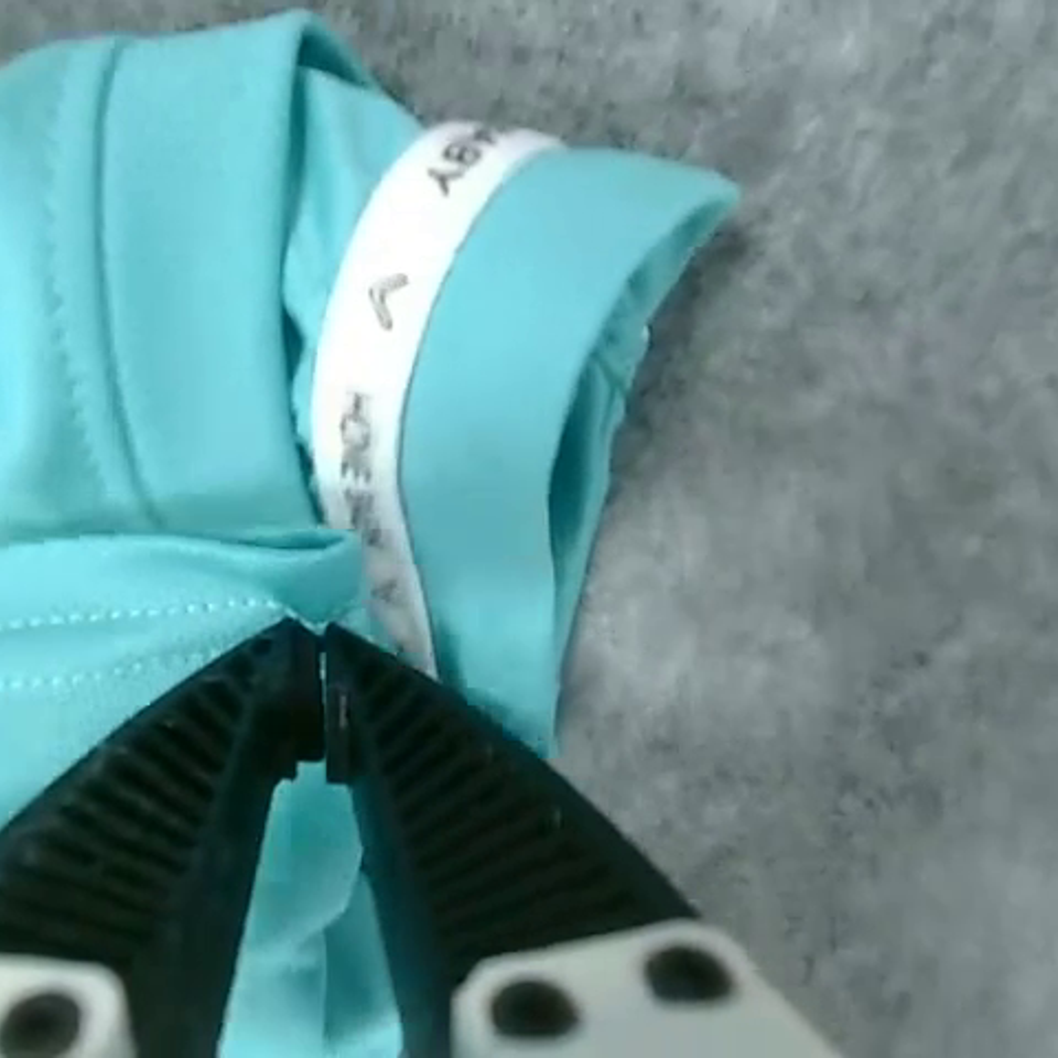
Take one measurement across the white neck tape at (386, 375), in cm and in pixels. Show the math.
Real size ≈ 5.7 cm
Edges: (364, 560), (463, 124)
Size in pixels = √((463 - 364)² + (560 - 124)²) = 447 px
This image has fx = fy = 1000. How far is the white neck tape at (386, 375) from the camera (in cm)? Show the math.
Distance from the camera = focal length × real size / size in pixels = 1000 × 5.7 / 447 = 12.8 cm
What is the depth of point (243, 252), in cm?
12.6
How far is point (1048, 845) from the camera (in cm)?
16.9
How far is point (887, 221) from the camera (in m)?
0.13
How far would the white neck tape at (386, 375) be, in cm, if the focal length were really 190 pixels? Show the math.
Distance from the camera = focal length × real size / size in pixels = 190 × 5.7 / 447 = 2.4 cm
